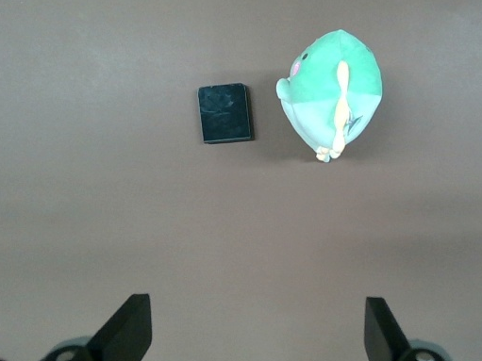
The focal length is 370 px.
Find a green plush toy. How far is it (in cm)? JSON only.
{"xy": [330, 95], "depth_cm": 37.6}
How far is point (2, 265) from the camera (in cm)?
59.4
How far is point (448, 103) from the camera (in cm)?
55.2
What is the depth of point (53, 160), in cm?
56.7
